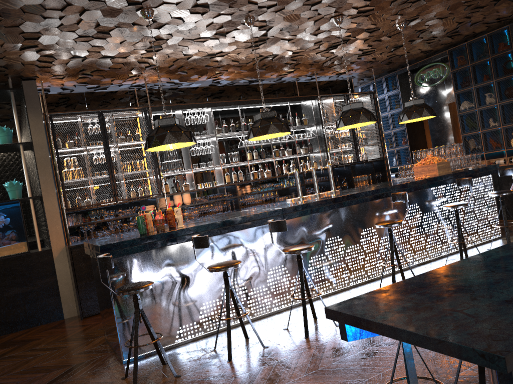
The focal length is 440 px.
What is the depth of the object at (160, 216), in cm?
490.1
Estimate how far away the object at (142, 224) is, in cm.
455.2
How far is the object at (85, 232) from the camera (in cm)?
690.1
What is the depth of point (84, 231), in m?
6.952
